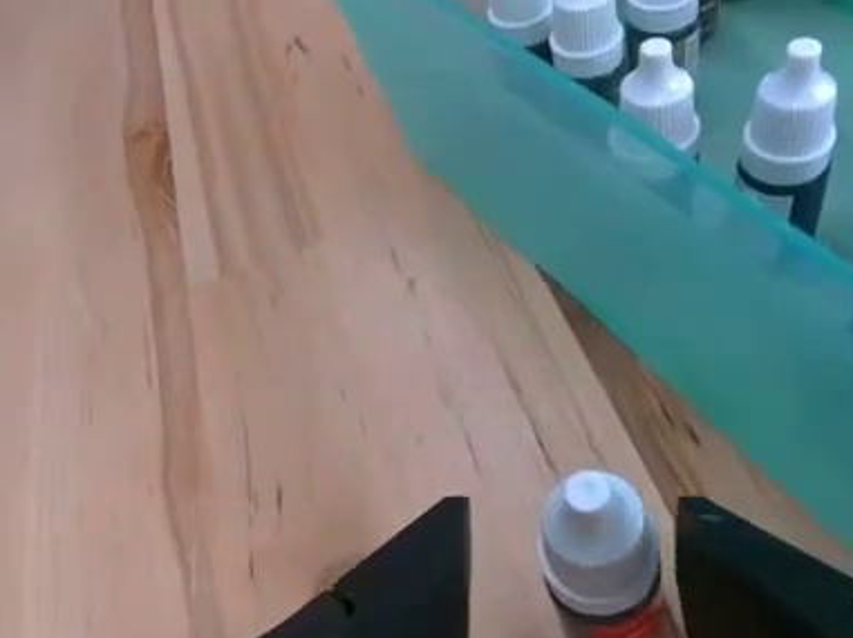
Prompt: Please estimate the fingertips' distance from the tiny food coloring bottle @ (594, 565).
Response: 0.5 in

